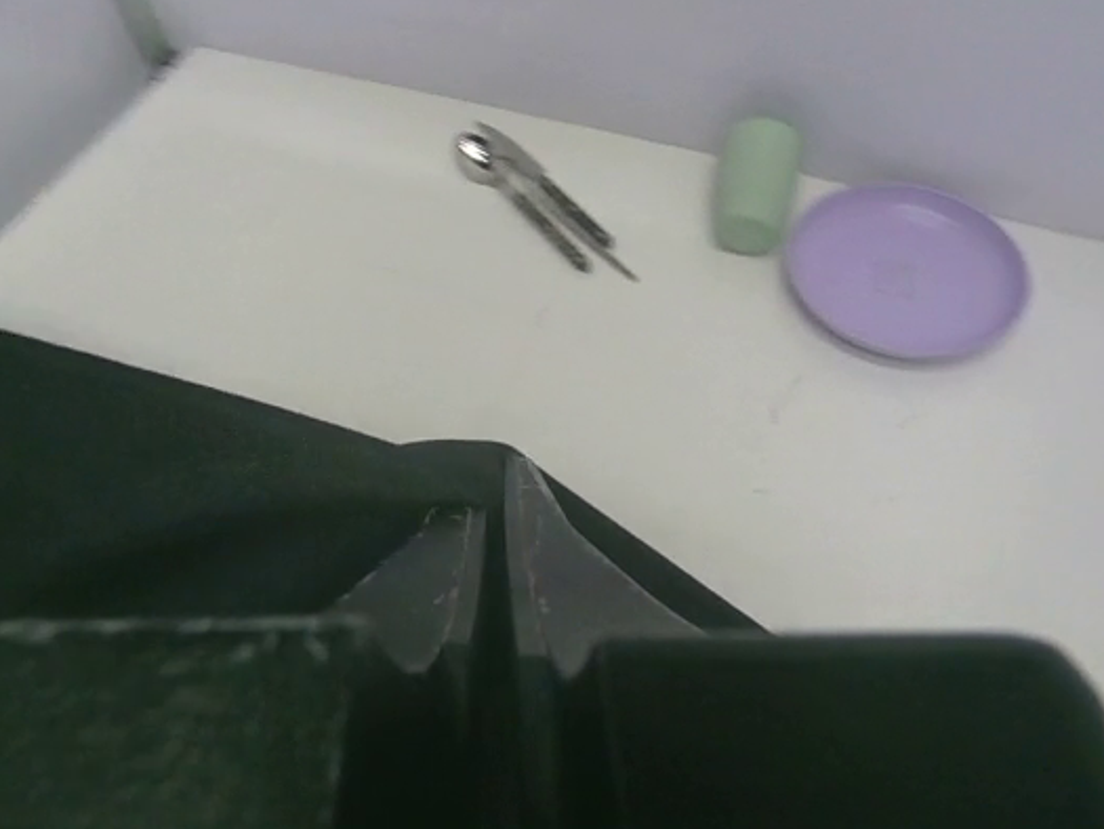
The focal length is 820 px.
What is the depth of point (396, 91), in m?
0.944
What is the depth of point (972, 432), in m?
0.635
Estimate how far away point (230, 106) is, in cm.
96.0
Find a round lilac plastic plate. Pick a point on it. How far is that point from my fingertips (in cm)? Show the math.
Where the fingertips would meet: at (495, 478), depth ≈ 14.9 cm
Round lilac plastic plate: at (909, 274), depth ≈ 71.8 cm
Forward = object depth - fingertip depth = 71.8 - 14.9 = 56.9 cm
Right of the fingertips ≈ 35.9 cm
Down from the fingertips ≈ -11.2 cm
Total distance = √(forward² + right² + down²) = √(56.9² + 35.9² + (-11.2)²) = 68.2 cm
